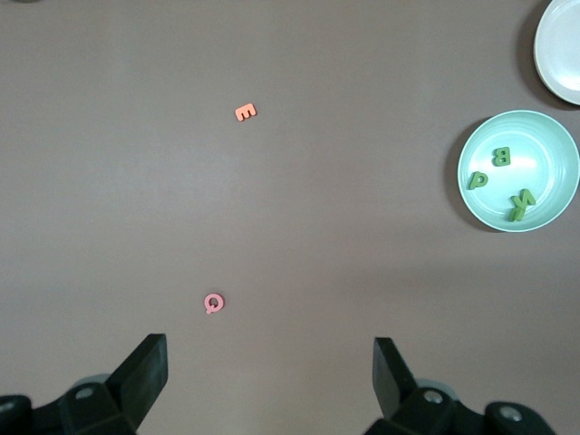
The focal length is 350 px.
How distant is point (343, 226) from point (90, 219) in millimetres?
448

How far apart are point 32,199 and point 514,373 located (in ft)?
2.984

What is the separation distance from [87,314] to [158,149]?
327 mm

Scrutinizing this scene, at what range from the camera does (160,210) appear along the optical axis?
0.615 metres

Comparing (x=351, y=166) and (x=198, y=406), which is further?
(x=198, y=406)

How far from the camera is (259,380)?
63.1 centimetres

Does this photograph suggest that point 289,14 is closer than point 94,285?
Yes

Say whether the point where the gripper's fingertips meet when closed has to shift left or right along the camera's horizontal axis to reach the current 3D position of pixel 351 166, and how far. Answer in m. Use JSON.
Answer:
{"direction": "right", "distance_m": 0.110}

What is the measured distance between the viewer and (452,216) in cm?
60.0

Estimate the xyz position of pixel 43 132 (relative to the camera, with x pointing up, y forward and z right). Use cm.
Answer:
(15.6, 61.1, -43.9)

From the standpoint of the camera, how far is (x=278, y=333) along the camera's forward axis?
0.623 m

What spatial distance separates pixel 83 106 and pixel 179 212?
248mm

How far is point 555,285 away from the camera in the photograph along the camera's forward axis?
60.3 cm

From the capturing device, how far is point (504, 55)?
0.579 metres

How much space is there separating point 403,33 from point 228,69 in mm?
299

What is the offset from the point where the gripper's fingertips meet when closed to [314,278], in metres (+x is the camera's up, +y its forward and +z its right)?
(-0.038, 0.450, 0.049)

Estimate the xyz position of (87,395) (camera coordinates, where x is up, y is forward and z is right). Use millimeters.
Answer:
(-54, 107, -63)

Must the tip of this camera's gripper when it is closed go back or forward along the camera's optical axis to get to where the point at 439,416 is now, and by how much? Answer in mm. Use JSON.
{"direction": "back", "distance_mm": 67}

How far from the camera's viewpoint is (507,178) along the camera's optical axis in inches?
23.13

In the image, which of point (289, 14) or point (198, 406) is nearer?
point (289, 14)

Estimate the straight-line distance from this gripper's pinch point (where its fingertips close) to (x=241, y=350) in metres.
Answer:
0.500

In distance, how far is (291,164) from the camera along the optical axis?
602 mm

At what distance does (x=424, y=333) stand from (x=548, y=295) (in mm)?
224

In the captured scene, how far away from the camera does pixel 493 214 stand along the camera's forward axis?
0.588 metres

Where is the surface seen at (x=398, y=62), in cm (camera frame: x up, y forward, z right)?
(26.7, 58.5, 17.7)
